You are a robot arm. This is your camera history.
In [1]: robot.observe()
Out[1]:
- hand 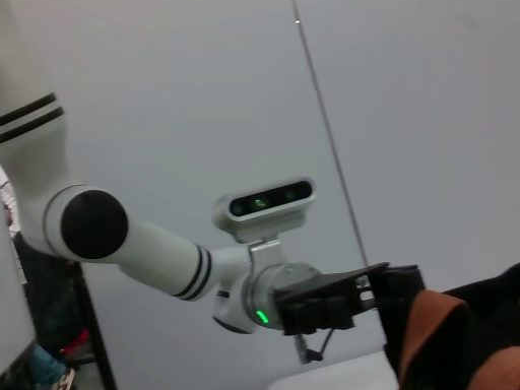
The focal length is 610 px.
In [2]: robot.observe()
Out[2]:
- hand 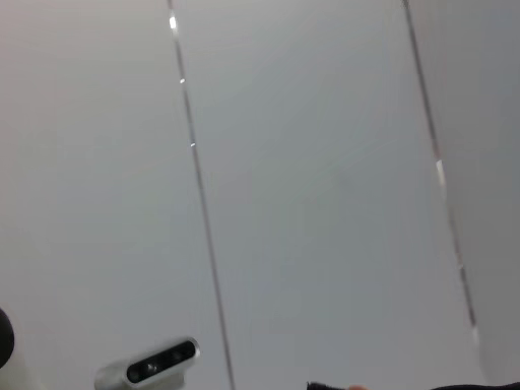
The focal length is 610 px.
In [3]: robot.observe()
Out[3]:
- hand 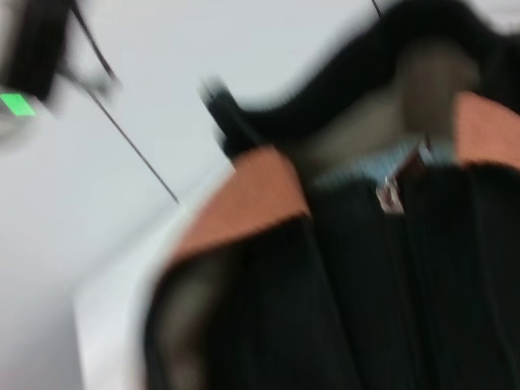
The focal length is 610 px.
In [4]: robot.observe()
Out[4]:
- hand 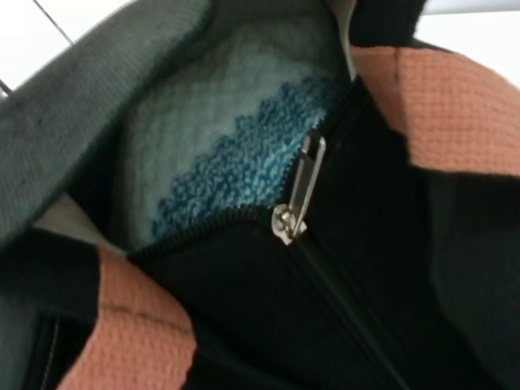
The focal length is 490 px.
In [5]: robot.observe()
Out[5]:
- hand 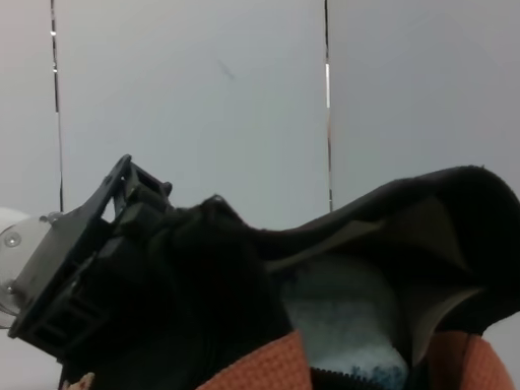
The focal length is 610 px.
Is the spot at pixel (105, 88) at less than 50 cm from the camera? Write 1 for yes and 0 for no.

0

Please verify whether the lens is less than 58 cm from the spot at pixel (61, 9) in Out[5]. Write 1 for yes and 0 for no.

0

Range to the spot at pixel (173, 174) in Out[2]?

About 91.6 cm.

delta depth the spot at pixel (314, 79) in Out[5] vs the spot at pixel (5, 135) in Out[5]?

About 16.0 cm.

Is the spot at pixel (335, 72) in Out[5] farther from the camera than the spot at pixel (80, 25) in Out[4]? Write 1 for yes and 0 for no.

1

